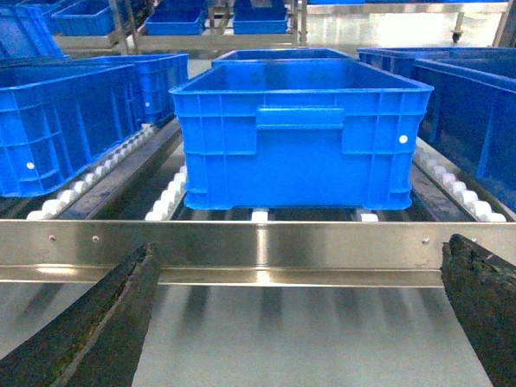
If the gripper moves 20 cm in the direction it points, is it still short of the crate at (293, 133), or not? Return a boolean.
True
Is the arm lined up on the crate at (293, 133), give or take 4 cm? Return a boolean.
False
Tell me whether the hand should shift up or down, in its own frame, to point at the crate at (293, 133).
Down
